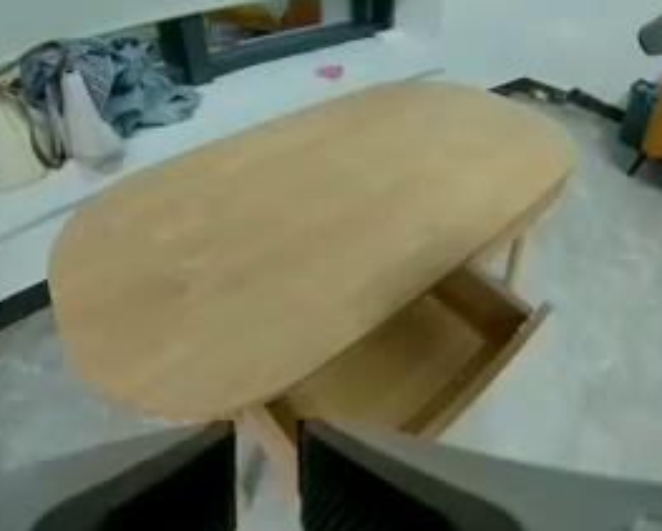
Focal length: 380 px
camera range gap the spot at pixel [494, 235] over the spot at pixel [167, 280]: 8.1 centimeters
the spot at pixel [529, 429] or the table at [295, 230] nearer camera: the table at [295, 230]
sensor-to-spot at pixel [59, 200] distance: 73.9 centimeters
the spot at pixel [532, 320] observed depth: 49.3 centimeters
